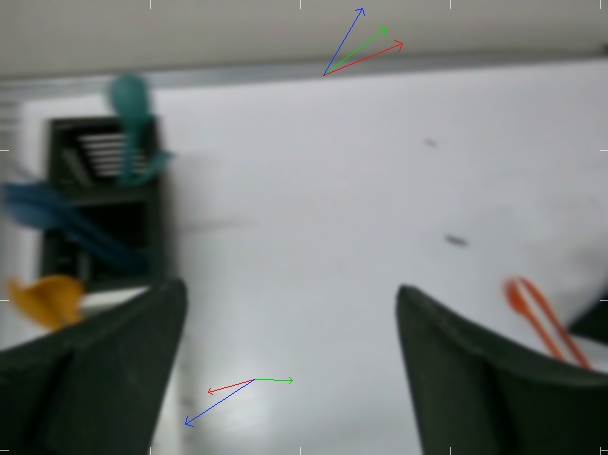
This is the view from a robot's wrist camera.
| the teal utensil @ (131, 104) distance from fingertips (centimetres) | 24.9 |
